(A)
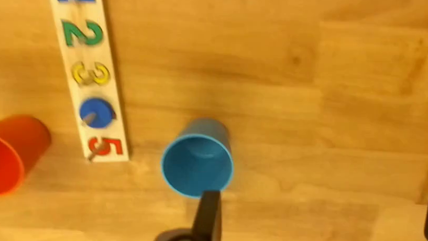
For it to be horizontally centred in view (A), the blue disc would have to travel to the right.
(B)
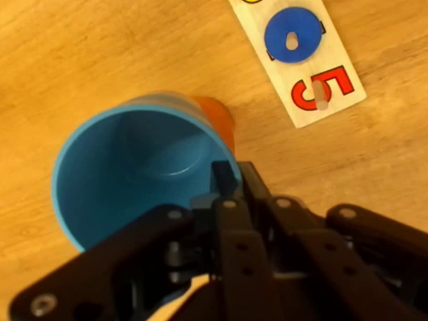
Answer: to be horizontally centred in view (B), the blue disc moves left.
